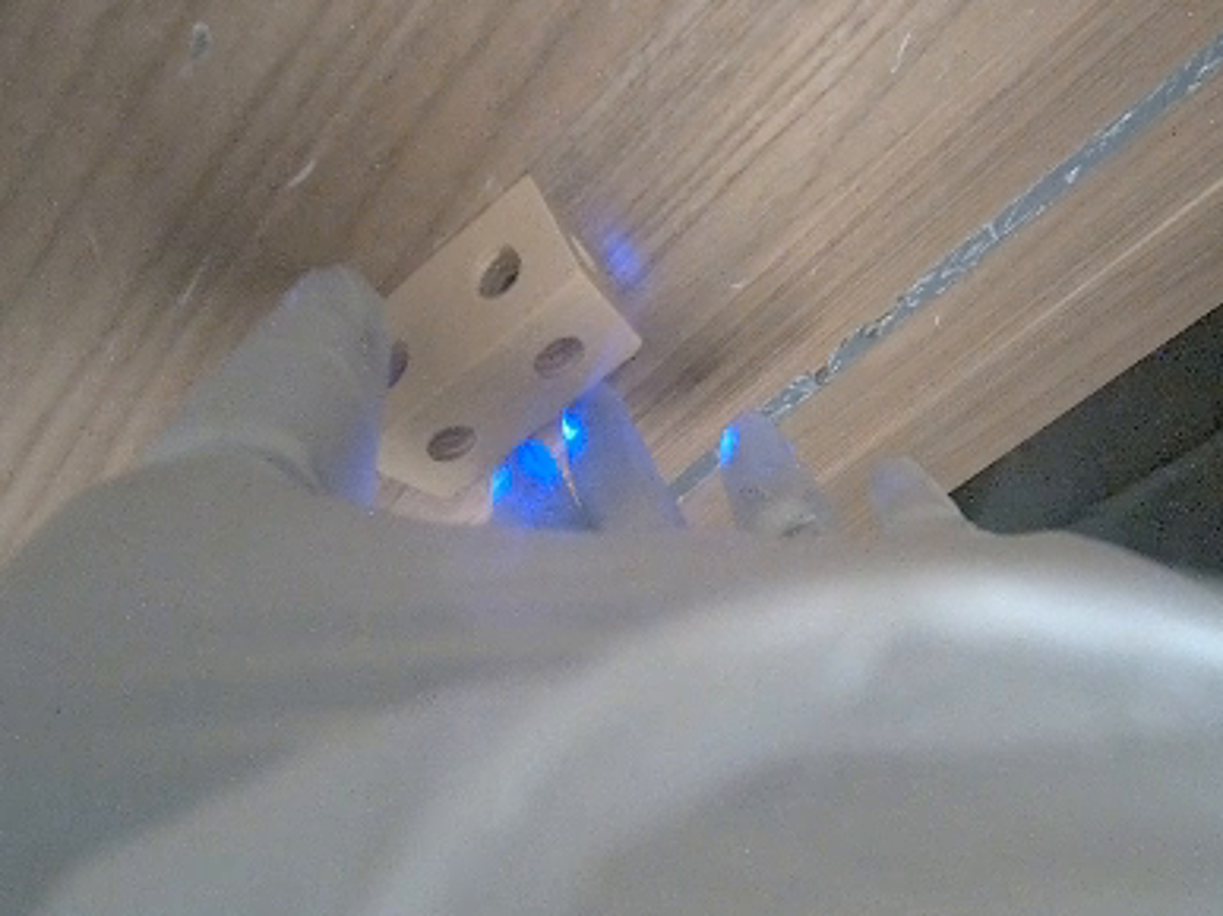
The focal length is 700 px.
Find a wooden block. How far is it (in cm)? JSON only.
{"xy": [507, 323], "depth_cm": 13.7}
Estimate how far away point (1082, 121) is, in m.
0.22
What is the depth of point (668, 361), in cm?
21.9
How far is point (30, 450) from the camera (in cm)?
14.4
